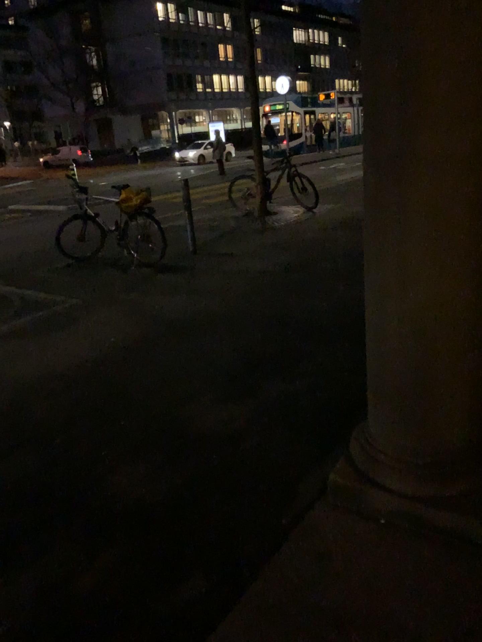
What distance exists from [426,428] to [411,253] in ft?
2.09

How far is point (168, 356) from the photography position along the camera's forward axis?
3.72 m

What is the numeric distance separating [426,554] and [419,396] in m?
0.52

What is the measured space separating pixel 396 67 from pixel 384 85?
0.19 ft

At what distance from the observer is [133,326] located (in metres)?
4.39

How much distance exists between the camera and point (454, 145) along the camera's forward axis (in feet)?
5.11

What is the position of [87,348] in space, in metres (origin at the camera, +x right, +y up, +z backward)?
(-1.14, -0.26, -4.02)

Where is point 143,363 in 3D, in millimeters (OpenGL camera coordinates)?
(-659, -339, -3648)

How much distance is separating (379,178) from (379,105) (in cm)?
21

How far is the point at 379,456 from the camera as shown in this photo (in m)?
1.99

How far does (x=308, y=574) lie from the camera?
5.79ft

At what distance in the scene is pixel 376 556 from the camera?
1.80 m

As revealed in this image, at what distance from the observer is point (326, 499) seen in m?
2.10

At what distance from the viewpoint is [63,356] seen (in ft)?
12.8

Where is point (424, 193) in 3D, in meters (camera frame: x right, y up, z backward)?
(0.55, 0.36, -1.61)

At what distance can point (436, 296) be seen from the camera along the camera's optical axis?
1.71 metres
